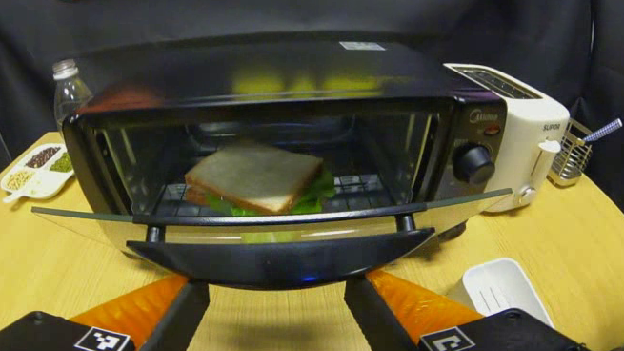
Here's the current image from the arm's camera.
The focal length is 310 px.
Q1. Let me know the depth of the handle @ (280, 260). Report lengths in cm.
A1. 11.8 cm

Q2. Looking at this photo, what's the depth of pixel (222, 88) (cm)?
A2. 18.0 cm

Q3. Estimate how far from the lens pixel (524, 216) is. Report lengths in cm.
A3. 32.1 cm

